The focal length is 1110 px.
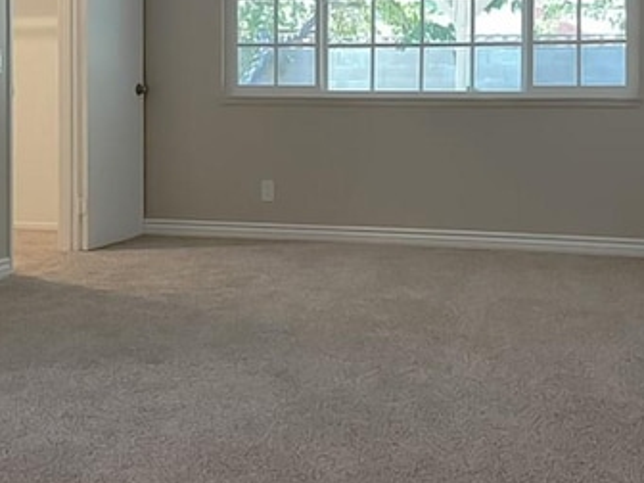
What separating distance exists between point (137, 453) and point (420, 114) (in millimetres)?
3836

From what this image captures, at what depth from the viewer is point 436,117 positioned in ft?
20.0

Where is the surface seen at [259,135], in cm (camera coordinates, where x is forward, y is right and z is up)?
(637, -36, 62)

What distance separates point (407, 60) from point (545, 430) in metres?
3.64

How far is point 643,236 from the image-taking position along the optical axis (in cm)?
590

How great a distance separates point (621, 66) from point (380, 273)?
1.80m

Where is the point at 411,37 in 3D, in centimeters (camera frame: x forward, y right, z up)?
(613, 49, 113)

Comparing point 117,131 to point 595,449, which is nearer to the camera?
point 595,449

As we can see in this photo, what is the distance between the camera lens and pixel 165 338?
382 centimetres

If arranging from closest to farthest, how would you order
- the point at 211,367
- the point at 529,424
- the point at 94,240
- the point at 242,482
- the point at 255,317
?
the point at 242,482 < the point at 529,424 < the point at 211,367 < the point at 255,317 < the point at 94,240

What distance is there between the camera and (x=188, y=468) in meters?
2.51

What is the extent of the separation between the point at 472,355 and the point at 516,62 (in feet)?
9.12

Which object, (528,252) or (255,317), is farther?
(528,252)

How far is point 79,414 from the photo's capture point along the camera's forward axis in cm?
290

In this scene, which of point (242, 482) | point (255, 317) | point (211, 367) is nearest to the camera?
point (242, 482)

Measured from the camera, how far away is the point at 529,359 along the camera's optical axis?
3.57m

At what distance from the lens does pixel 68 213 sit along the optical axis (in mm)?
5822

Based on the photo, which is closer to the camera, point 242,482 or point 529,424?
point 242,482

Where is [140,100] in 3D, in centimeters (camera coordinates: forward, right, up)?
(643, -106, 83)

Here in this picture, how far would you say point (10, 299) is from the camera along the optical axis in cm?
449

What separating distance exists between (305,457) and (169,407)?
54cm

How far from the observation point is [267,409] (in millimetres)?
2980

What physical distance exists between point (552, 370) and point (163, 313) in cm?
155
